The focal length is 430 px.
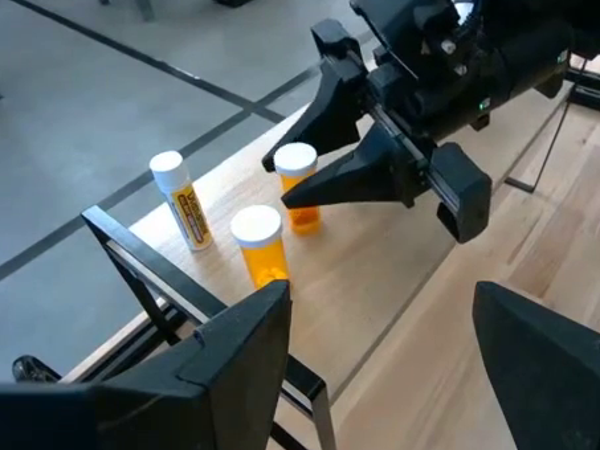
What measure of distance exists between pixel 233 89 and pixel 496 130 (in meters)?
2.242

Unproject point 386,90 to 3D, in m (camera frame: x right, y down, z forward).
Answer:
(0.052, -0.081, 0.255)

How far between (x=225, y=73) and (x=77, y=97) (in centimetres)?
82.3

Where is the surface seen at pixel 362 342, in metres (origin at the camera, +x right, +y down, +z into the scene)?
(0.037, 0.068, 0.247)

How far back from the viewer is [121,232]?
0.938 ft

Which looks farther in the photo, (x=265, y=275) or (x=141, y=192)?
(x=141, y=192)

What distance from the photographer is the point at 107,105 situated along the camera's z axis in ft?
8.028

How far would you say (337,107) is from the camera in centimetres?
29.0

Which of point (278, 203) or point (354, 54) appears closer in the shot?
point (354, 54)

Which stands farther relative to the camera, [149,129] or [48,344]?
[149,129]

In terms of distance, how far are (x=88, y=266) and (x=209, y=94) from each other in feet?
3.884

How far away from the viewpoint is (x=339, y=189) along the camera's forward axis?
0.266 metres

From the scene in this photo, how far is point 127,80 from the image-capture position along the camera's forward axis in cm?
263.1

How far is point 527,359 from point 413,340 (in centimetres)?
33.8

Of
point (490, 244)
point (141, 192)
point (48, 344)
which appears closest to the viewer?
point (490, 244)

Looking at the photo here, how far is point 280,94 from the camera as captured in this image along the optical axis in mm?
2353

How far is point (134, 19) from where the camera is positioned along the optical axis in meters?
3.254

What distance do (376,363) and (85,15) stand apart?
381.6cm

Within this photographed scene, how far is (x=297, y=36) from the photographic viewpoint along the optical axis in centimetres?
282.4

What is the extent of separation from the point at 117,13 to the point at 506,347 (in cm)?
390.2

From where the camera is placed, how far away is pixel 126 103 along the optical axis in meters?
2.440

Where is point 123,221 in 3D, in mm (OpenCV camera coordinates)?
(-697, -13, 1813)

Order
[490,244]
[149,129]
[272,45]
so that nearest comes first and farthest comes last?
[490,244], [149,129], [272,45]
